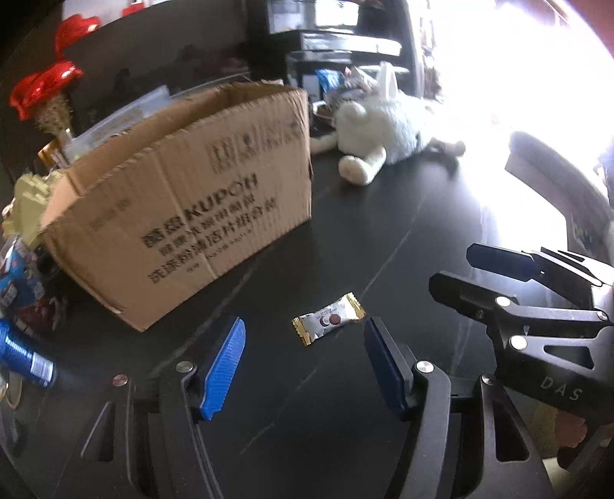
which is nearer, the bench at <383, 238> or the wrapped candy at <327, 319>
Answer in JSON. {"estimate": "wrapped candy"}
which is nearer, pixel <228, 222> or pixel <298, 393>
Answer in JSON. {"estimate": "pixel <298, 393>"}
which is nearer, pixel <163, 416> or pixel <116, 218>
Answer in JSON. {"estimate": "pixel <163, 416>"}
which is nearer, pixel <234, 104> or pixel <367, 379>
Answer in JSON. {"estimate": "pixel <367, 379>"}
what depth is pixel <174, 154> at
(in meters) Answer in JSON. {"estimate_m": 0.123}
